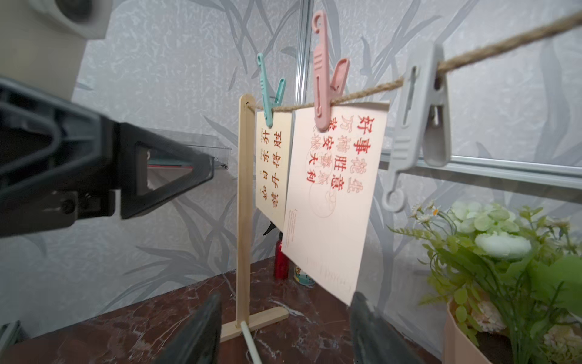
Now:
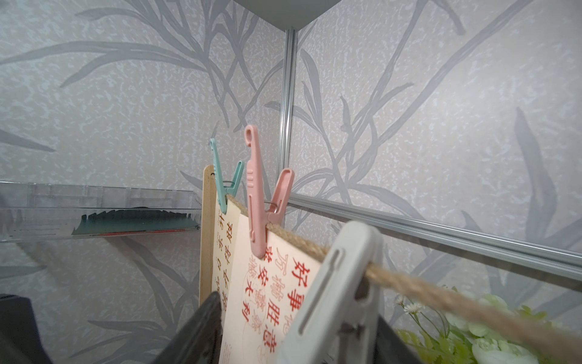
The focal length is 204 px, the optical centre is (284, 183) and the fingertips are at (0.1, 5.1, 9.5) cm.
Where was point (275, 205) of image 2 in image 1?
[334, 88]
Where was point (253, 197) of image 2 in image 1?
[321, 76]
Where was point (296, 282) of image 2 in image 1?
[361, 132]
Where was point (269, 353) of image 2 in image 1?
[338, 191]
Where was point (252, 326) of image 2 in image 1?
[319, 182]
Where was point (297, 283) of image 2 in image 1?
[363, 132]
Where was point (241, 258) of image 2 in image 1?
[300, 145]
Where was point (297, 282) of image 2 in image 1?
[362, 132]
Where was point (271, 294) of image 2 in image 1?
[337, 151]
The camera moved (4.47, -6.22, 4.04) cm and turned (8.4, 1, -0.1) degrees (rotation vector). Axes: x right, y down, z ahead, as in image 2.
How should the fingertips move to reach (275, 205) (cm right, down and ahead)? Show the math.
In image 1: (334, 88)
Lens distortion: small, but non-square pixels can throw off triangulation
Depth ≈ 14.2 cm
Right of the camera = (x - centre x) * depth / focal length = (275 - 284) * 14.2 / 204 = -0.6 cm
Down from the camera = (y - centre y) * depth / focal length = (205 - 183) * 14.2 / 204 = 1.5 cm
Offset = (right, down, depth) - fingertips = (-0.6, 1.5, 14.2) - (0.1, 5.1, 9.5) = (-0.7, -3.6, 4.7) cm
Would the fingertips close on that exact spot? no
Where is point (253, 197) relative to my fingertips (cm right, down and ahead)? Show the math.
In image 1: (321, 76)
Lens distortion: small, but non-square pixels can throw off triangulation
Depth ≈ 12.9 cm
Right of the camera = (x - centre x) * depth / focal length = (253 - 284) * 12.9 / 204 = -2.0 cm
Down from the camera = (y - centre y) * depth / focal length = (197 - 183) * 12.9 / 204 = 0.9 cm
Offset = (right, down, depth) - fingertips = (-2.0, 0.9, 12.9) - (0.1, 5.1, 9.5) = (-2.1, -4.2, 3.4) cm
Would the fingertips close on that exact spot? no
